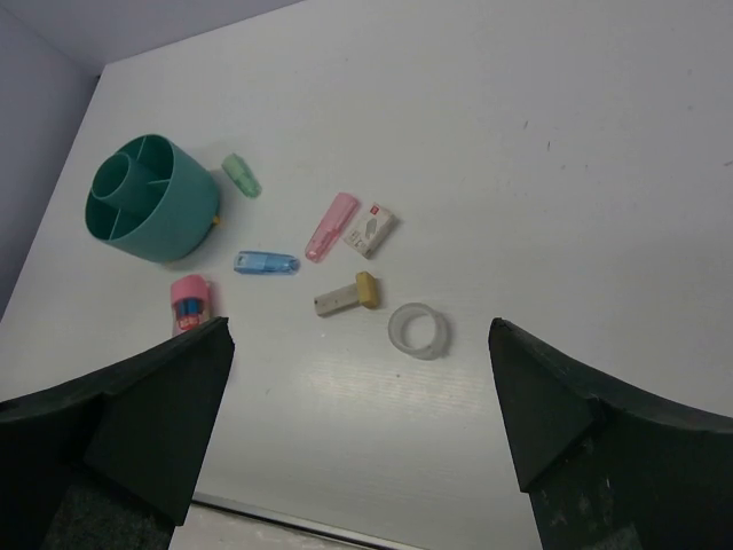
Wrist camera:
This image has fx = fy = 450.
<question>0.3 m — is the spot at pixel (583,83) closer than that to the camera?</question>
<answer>No</answer>
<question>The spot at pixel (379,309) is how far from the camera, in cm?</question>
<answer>I'd say 45.2 cm.</answer>
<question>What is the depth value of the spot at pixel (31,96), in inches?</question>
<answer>Maybe 32.4 in.</answer>
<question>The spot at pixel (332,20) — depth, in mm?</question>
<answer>642 mm, roughly.</answer>
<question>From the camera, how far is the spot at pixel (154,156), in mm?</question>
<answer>572 mm or so.</answer>
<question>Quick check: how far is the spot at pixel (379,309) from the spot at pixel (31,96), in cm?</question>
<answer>I'd say 82.6 cm.</answer>
